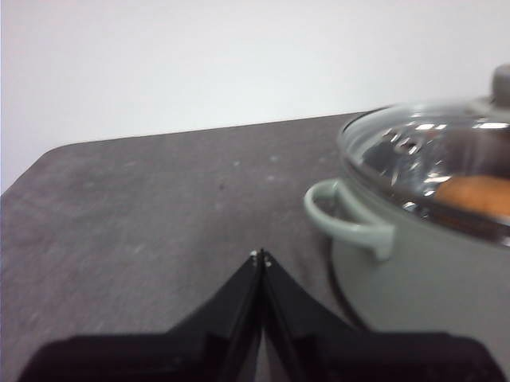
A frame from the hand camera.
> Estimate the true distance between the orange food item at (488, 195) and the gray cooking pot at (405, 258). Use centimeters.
13.3
